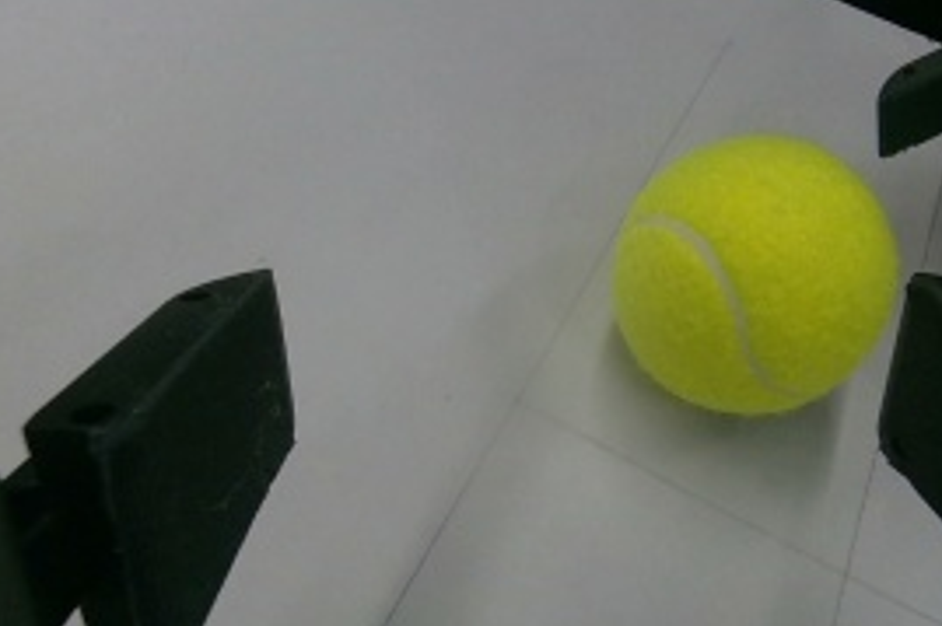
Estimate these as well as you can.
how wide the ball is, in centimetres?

~6.2 centimetres.

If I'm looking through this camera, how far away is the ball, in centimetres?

~15.5 centimetres.

